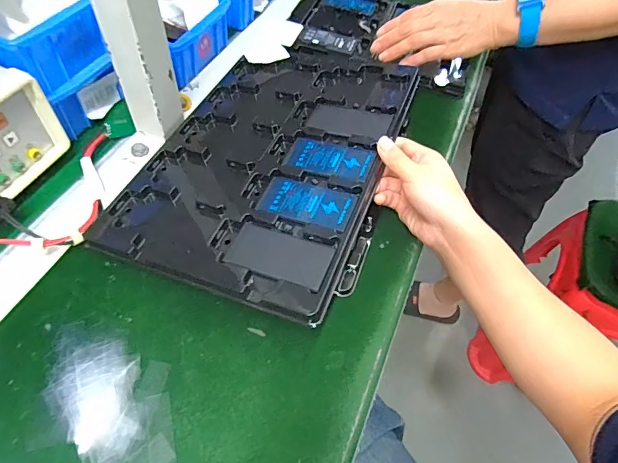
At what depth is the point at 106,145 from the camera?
0.46 meters

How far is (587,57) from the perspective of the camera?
498 mm

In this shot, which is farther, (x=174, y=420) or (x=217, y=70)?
(x=217, y=70)

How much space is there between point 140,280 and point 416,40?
0.42m

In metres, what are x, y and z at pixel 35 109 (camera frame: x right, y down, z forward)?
(-0.254, -0.113, 0.378)

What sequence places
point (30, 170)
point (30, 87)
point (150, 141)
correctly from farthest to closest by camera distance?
point (150, 141), point (30, 170), point (30, 87)

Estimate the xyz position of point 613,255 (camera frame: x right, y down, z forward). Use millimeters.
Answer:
(561, 44, 752)

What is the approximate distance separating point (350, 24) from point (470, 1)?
18.9 cm

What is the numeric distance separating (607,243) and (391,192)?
1.988 ft

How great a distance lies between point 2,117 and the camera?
1.169ft

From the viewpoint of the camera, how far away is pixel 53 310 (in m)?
0.34

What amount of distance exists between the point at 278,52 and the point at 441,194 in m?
0.29

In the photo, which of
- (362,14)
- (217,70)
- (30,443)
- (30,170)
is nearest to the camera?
(30,443)

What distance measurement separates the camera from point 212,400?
314 mm

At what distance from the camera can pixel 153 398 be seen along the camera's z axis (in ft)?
1.02

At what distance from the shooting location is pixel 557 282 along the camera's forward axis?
828mm

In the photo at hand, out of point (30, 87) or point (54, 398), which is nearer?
point (54, 398)

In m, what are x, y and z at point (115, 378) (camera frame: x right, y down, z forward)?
(-0.150, 0.114, 0.316)

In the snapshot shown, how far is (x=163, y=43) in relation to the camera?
0.39 m

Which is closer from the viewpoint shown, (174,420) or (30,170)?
(174,420)

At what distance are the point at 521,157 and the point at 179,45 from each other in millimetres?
517

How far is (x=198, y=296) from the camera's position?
13.98 inches

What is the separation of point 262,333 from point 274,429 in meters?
0.07
